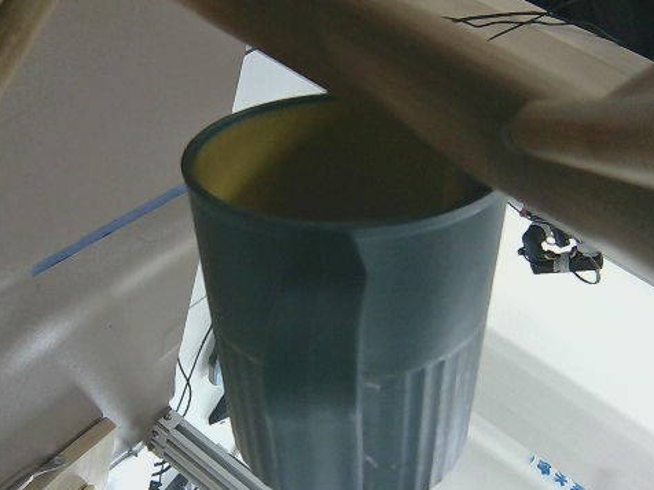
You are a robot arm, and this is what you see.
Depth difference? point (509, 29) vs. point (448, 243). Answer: 83.3 cm
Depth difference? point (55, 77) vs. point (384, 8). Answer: 20.6 cm
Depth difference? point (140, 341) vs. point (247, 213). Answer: 47.7 cm
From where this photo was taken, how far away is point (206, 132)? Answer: 17.0 cm
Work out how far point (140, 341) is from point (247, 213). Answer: 51.4 cm
